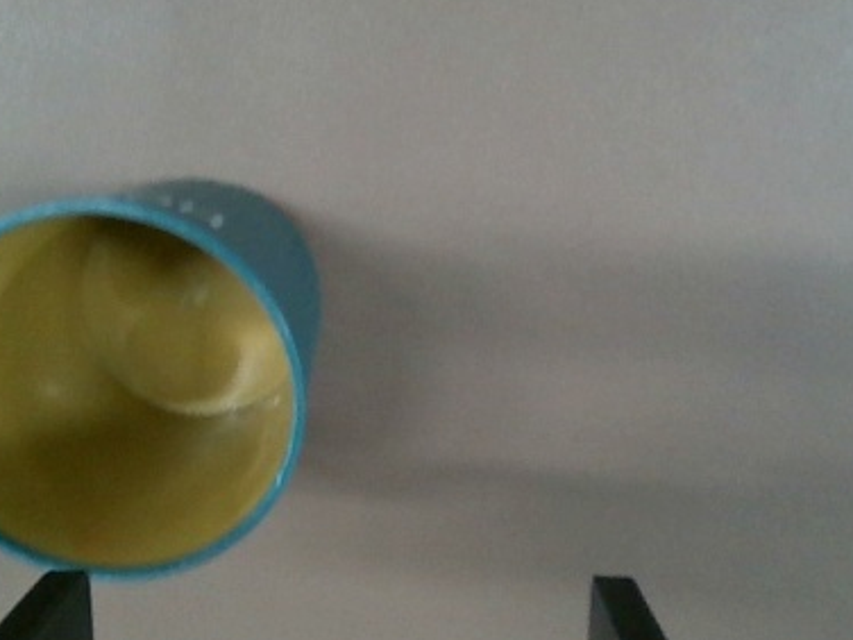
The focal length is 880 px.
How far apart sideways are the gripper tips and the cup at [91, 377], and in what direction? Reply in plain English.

With respect to the gripper tips, the lateral displacement of the cup at [91, 377] is 3 in to the left.

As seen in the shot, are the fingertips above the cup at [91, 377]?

No.

